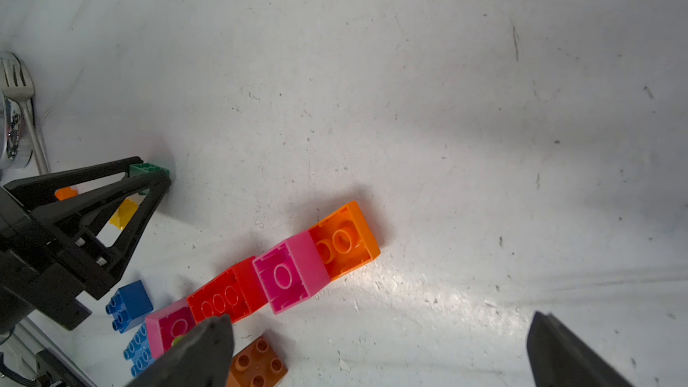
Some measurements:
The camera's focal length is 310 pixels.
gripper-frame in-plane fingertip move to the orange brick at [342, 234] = 23 millimeters to the left and 32 millimeters down
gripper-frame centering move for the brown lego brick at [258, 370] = 83 millimeters to the left and 128 millimeters down
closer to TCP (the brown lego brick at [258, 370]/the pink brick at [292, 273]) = the pink brick
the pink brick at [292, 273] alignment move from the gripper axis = 48 millimeters to the left and 42 millimeters down
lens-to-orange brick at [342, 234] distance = 183 millimeters
